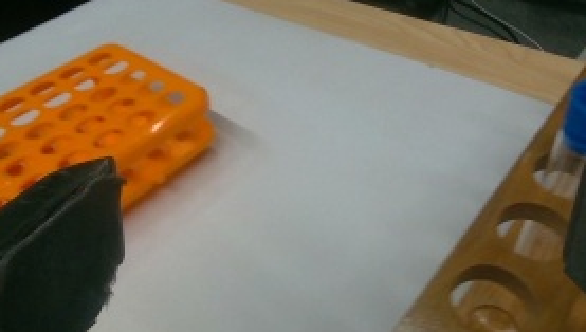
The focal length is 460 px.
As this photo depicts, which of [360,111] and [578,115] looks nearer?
[578,115]

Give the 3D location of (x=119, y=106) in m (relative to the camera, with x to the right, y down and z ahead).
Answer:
(-0.111, -0.038, 0.293)

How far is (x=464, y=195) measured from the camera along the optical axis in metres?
0.265

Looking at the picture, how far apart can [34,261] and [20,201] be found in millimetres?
12

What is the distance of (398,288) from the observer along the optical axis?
0.229 meters

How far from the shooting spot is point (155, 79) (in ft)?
0.996

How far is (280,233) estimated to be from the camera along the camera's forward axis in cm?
26.2

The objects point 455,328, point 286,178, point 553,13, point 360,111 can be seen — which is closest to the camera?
point 455,328

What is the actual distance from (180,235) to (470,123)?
0.201 meters

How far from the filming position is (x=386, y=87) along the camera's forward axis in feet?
1.142

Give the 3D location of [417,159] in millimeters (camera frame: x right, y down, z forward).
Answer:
(79, -4, 290)

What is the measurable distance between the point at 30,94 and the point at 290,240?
8.09 inches

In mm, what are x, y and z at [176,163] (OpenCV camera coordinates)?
(-73, -2, 289)

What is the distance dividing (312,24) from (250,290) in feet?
1.048

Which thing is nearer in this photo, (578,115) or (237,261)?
(578,115)

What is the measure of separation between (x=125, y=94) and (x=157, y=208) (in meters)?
0.077

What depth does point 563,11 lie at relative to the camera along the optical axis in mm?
1576

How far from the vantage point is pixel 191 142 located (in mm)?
297

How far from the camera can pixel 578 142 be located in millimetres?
134

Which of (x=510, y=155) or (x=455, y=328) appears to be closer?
(x=455, y=328)

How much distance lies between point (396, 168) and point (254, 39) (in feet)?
0.684

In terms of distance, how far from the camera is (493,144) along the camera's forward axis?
0.291 meters

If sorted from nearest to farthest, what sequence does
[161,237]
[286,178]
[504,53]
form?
1. [161,237]
2. [286,178]
3. [504,53]
